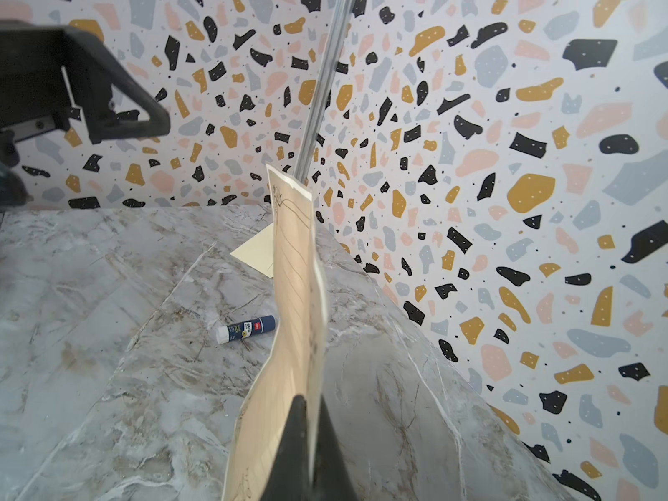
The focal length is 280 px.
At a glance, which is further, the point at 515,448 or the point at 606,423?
the point at 515,448

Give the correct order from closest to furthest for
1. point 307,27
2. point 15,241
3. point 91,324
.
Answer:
point 91,324
point 15,241
point 307,27

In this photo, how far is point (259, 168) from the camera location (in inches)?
33.40

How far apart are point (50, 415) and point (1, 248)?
1.074 ft

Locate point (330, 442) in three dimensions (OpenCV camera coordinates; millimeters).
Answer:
(-1, 46, 72)

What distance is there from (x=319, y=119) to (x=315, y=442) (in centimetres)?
88.4

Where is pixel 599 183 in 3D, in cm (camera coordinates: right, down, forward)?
(37.5, -9.0, 44.1)

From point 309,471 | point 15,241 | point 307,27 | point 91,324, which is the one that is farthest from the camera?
point 307,27

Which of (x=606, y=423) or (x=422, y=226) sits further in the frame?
(x=422, y=226)

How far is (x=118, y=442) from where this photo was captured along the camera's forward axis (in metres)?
0.305

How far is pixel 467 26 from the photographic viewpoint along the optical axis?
542mm

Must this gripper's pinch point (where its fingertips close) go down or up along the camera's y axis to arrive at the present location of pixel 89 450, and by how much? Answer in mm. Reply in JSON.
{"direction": "down", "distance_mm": 159}

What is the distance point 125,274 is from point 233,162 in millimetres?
425

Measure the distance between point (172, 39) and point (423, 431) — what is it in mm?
848

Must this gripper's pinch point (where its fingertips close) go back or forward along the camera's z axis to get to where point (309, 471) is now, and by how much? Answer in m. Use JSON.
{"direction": "back", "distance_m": 0.029}

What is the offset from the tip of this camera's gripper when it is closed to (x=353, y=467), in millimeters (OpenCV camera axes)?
(34, 222, 290)

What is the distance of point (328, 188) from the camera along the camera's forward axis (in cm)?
86.5

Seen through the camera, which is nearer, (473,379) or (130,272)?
(130,272)

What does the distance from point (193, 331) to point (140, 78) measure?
1.707 ft

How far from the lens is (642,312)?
0.424m

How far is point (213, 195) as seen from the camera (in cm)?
80.2

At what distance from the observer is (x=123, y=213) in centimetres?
59.6

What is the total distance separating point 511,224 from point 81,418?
684 millimetres

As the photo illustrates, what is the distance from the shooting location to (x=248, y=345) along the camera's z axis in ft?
1.516

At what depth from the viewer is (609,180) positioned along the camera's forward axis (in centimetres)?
43.3

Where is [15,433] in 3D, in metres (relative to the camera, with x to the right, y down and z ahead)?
(-0.348, 0.187, 0.275)

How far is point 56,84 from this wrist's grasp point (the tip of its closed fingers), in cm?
25.3
